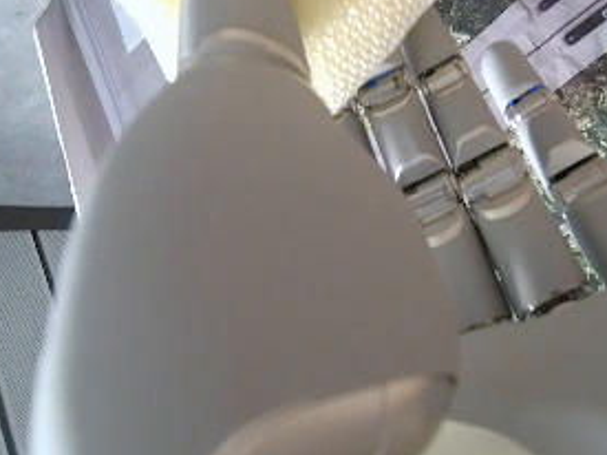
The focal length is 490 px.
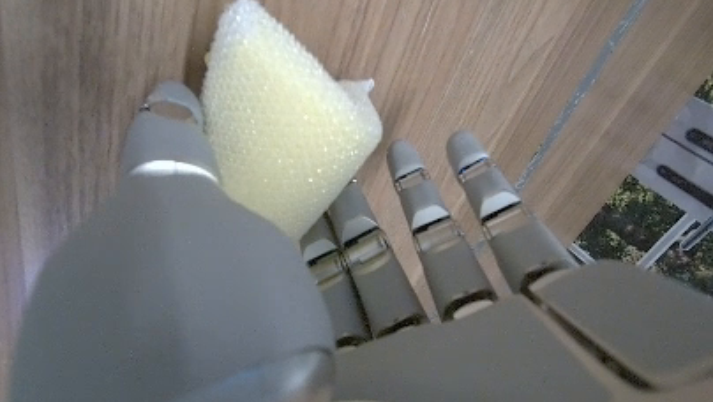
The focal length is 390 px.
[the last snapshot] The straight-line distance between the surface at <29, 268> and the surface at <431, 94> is 21 cm.
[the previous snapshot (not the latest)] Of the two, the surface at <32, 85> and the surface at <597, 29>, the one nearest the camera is the surface at <597, 29>.
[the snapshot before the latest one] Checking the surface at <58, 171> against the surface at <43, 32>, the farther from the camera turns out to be the surface at <58, 171>.
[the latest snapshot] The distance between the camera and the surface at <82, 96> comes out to 13 cm.
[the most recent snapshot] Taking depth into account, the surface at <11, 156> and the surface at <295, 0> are 12 cm apart.
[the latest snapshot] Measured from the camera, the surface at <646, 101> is 42 cm away.
